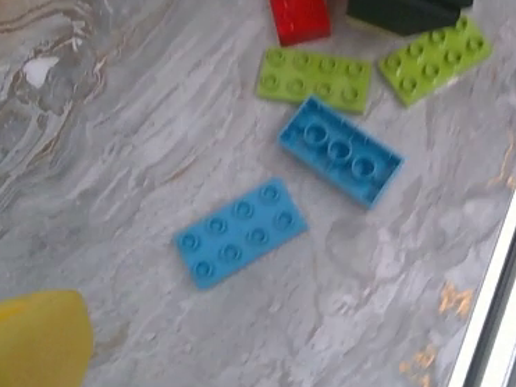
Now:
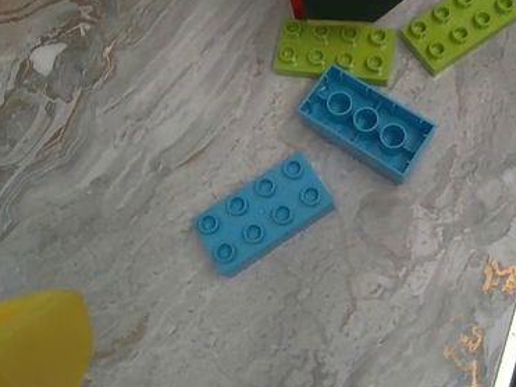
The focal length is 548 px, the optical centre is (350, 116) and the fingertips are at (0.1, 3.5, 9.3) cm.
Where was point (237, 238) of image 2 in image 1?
[215, 256]
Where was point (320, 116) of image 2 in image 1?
[297, 144]
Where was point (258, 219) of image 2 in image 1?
[235, 239]
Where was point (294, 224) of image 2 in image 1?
[268, 244]
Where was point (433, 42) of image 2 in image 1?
[407, 76]
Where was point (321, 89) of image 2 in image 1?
[300, 119]
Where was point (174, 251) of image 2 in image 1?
[156, 263]
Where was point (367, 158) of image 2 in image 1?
[339, 185]
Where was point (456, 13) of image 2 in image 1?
[430, 50]
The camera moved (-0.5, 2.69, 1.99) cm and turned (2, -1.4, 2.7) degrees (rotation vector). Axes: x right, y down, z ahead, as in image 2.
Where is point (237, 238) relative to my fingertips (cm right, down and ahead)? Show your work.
Same point in image 1: (215, 256)
Lens distortion: small
With the camera's turn undone = (215, 256) rotated by (-2, 1.4, -2.7) degrees = (235, 282)
Shift in y = 282 - 238 = 44 px
Pixels from centre = 282 - 116 = 166 px
Depth = (focal length * move down - pixels from centre * move ahead) / shift = (548 * 2.69 - 166 * 1.99) / 44 = (1474.12 - 330.34) / 44 = 1143.78 / 44 = 26.0 cm
Right of the camera = (x - centre x) * depth / focal length = (237 - 350) * 26.0 / 548 = -5.4 cm
Down from the camera = (y - centre y) * depth / focal length = (238 - 116) * 26.0 / 548 = 5.8 cm
Offset = (right, down, depth) - fingertips = (-5.4, 5.8, 26.0) - (0.1, 3.5, 9.3) = (-5.5, 2.3, 16.7) cm
Between the fingers? no
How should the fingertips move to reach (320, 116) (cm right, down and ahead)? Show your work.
Same point in image 1: (297, 144)
Lens distortion: small
With the camera's turn undone = (297, 144) rotated by (-2, 1.4, -2.7) degrees = (312, 165)
Shift in y = 165 - 116 = 49 px
Pixels from centre = 165 - 116 = 49 px
Depth = (focal length * move down - pixels from centre * move ahead) / shift = (548 * 2.69 - 49 * 1.99) / 49 = (1474.12 - 97.51) / 49 = 1376.61 / 49 = 28.1 cm
Right of the camera = (x - centre x) * depth / focal length = (320 - 350) * 28.1 / 548 = -1.5 cm
Down from the camera = (y - centre y) * depth / focal length = (116 - 116) * 28.1 / 548 = 0.0 cm
Offset = (right, down, depth) - fingertips = (-1.5, 0.0, 28.1) - (0.1, 3.5, 9.3) = (-1.6, -3.5, 18.8) cm
Between the fingers? no
